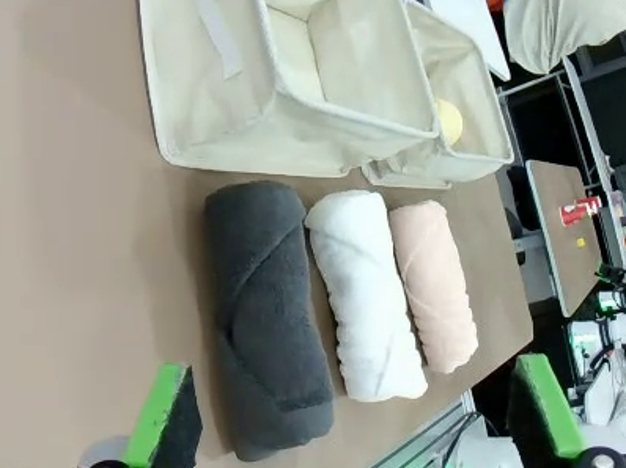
Would the dark grey towel at pixel (x=276, y=371) go between two walls 0.04 meters apart? no
Whats the length of the dark grey towel at pixel (x=276, y=371)
A rough figure will do. approximately 0.20 meters
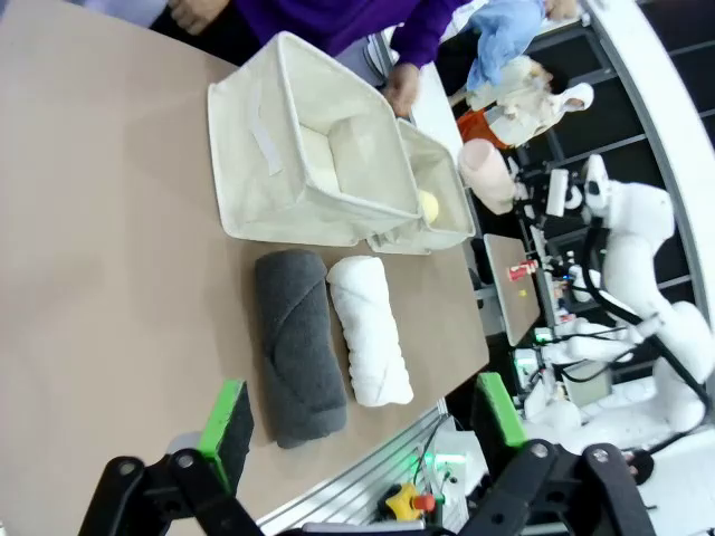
Would the white towel at pixel (x=359, y=284) go between two walls 0.2 meters apart? yes
Whats the length of the white towel at pixel (x=359, y=284)
A rough figure will do. approximately 0.20 meters
